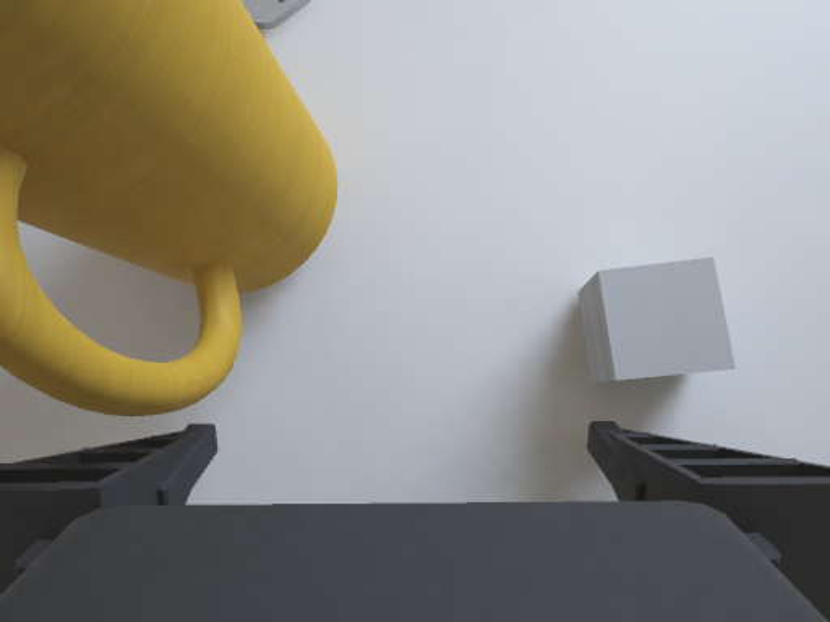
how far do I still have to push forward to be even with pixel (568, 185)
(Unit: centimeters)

4 cm

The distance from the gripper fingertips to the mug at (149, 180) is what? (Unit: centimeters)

8 cm

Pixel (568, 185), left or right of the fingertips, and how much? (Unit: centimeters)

5 cm to the right

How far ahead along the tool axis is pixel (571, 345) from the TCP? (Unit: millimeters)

21 mm

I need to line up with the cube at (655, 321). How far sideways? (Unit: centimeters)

6 cm to the right

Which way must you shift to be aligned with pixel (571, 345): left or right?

Right

